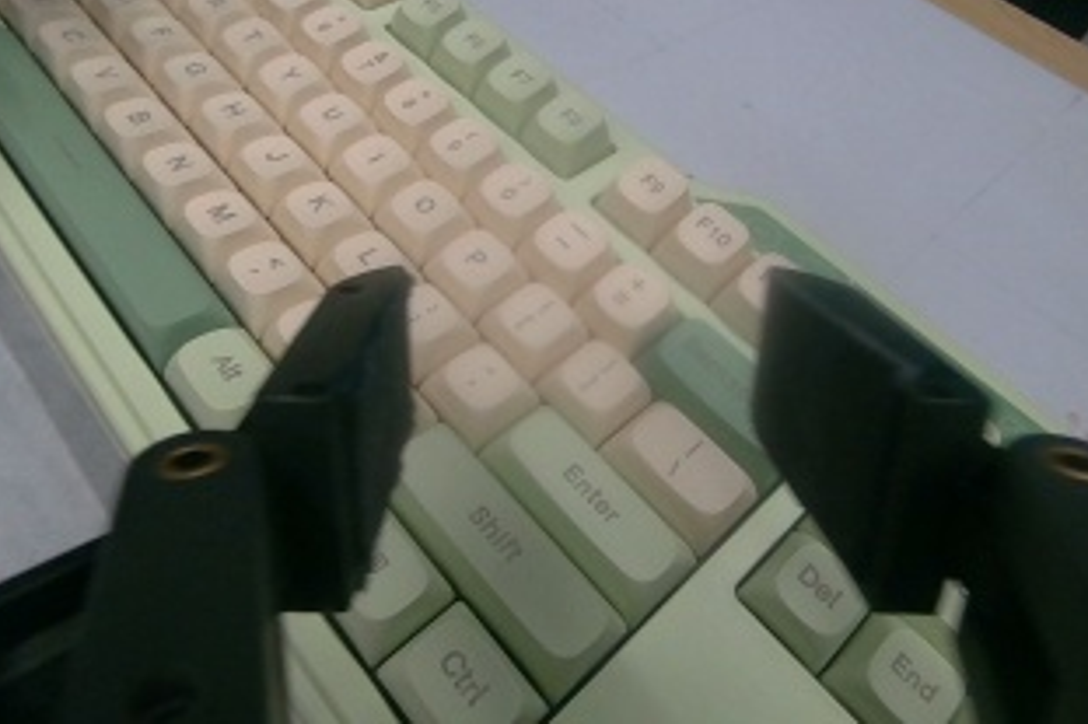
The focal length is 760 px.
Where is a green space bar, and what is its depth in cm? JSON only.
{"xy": [145, 278], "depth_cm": 15.4}
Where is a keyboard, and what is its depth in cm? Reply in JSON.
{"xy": [232, 120], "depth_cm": 18.2}
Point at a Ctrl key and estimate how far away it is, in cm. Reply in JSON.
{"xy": [449, 676], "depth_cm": 11.7}
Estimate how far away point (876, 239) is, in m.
0.244
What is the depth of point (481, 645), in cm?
12.1
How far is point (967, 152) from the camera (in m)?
0.283
